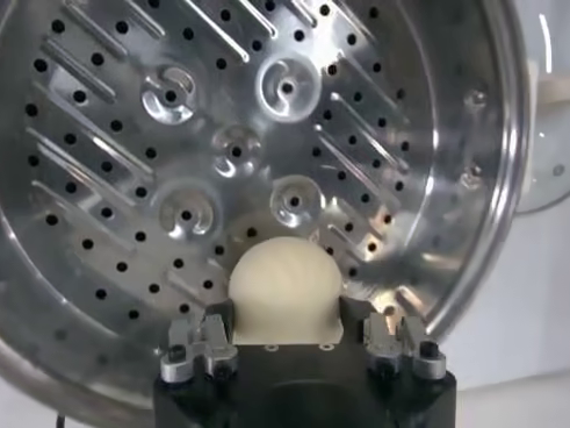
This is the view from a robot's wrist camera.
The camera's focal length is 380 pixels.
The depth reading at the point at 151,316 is 0.249 m.
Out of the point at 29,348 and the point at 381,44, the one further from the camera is the point at 381,44.
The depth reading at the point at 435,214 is 0.267 m.
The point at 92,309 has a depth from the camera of 0.235 m.
